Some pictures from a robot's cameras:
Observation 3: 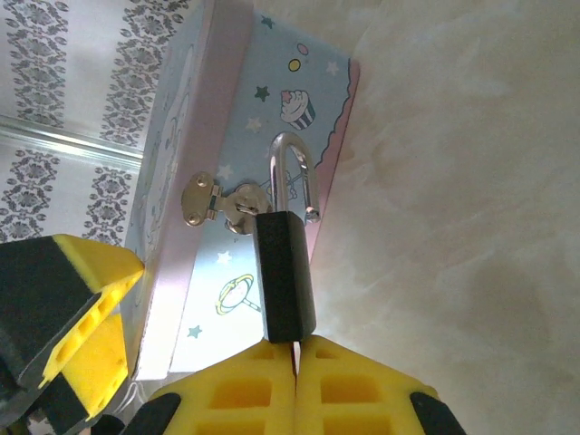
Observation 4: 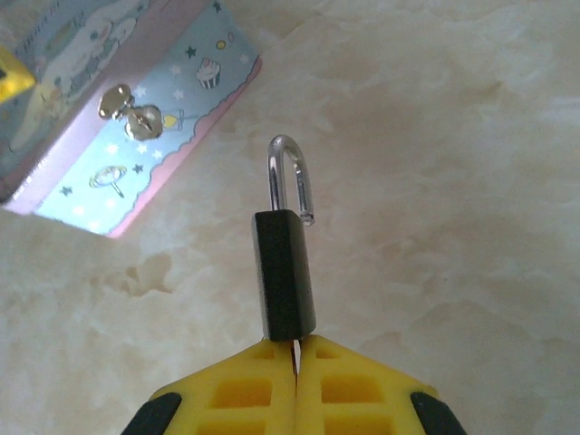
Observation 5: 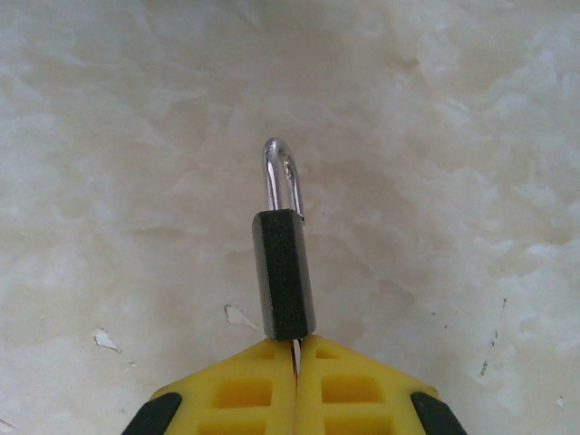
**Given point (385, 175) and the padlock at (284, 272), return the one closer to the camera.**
Should be the padlock at (284, 272).

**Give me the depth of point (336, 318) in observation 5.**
Close to 15.5 centimetres.

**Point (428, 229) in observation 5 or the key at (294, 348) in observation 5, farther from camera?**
That's point (428, 229) in observation 5.

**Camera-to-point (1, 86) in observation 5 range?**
15.4 centimetres from the camera.

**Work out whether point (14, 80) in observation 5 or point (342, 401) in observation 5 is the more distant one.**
Point (14, 80) in observation 5 is the more distant one.

